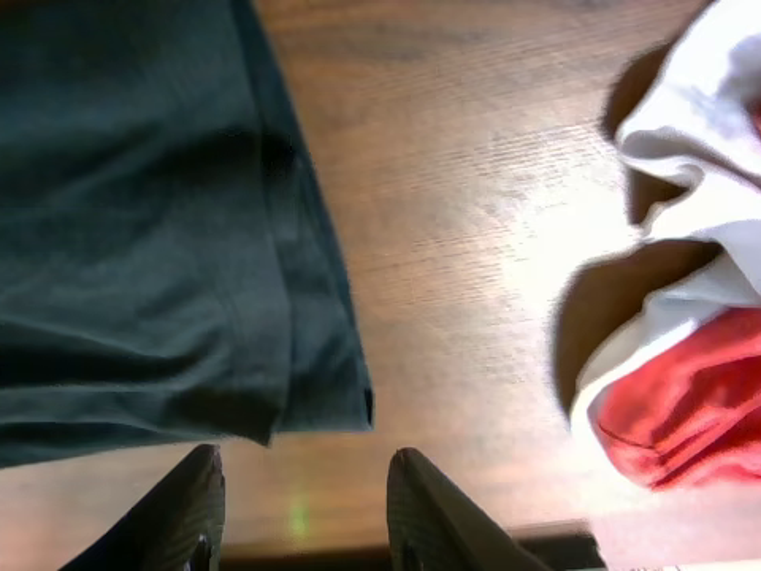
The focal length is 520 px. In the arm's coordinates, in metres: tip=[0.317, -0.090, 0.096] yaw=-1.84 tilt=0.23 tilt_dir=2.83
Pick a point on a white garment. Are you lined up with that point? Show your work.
White garment: pixel (741, 64)
Spot straight below the gripper: (309, 200)
Gap right in the image ≈ 0.120 m
Gap up in the image ≈ 0.048 m
Image right, in the arm's axes = (cos(yaw), sin(yaw)) = (cos(-1.84), sin(-1.84)) = (-0.266, -0.964)
Image up, in the arm's axes = (-sin(yaw), cos(yaw)) = (0.964, -0.266)
Move = gap right × image right + gap up × image up = 0.120 × (-0.266, -0.964) + 0.048 × (0.964, -0.266) = (0.014, -0.128) m
Goal = tip + move = (0.317, -0.090) + (0.014, -0.128) = (0.331, -0.218) m
Distance to move = √(0.014² + (-0.128)²) = 0.129 m
Lined up (within 0.02 m)? 0.129 ≥ 0.02, so no
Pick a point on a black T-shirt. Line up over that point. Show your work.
Black T-shirt: pixel (75, 283)
Spot straight below the gripper: (309, 200)
Gap right in the image ≈ -0.094 m
Gap up in the image ≈ -0.039 m
Image right, in the arm's axes = (cos(yaw), sin(yaw)) = (cos(-1.84), sin(-1.84)) = (-0.266, -0.964)
Image up, in the arm's axes = (-sin(yaw), cos(yaw)) = (0.964, -0.266)
Move = gap right × image right + gap up × image up = -0.094 × (-0.266, -0.964) + (-0.039) × (0.964, -0.266) = (-0.013, 0.101) m
Goal = tip + move = (0.317, -0.090) + (-0.013, 0.101) = (0.304, 0.011) m
Distance to move = √((-0.013)² + 0.101²) = 0.102 m
Lined up already (within 0.02 m)? 0.102 ≥ 0.02, so no
